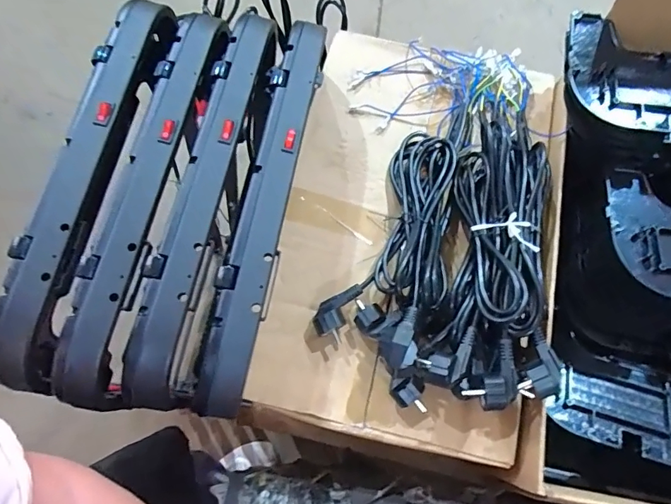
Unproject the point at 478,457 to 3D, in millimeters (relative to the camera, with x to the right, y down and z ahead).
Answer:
(157, 225, 491)

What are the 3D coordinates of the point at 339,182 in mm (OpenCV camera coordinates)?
(7, -95, 610)

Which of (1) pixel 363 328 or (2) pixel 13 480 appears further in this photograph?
(1) pixel 363 328

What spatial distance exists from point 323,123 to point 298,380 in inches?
13.63

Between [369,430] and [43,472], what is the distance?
30.2cm

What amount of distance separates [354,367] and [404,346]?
3.94 inches

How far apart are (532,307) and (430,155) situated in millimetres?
245

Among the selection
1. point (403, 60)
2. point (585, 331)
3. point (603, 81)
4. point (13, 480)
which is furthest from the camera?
point (403, 60)

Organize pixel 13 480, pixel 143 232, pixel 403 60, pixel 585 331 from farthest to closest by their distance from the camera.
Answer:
pixel 403 60 → pixel 585 331 → pixel 143 232 → pixel 13 480

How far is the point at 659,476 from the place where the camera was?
565mm

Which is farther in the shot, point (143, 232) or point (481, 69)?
point (481, 69)

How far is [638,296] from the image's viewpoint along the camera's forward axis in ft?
1.82

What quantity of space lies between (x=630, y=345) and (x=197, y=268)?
543 mm

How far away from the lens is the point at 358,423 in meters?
0.51

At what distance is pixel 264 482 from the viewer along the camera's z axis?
1.843 ft

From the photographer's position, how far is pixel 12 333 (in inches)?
17.47

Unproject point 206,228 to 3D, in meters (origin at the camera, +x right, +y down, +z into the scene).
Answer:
(-0.128, -0.024, 0.456)

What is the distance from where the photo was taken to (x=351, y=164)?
0.62m

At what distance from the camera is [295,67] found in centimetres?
51.6

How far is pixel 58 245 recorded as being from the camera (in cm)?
44.9

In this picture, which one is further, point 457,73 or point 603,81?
point 457,73

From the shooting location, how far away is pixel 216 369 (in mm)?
433

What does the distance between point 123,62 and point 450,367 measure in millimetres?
492
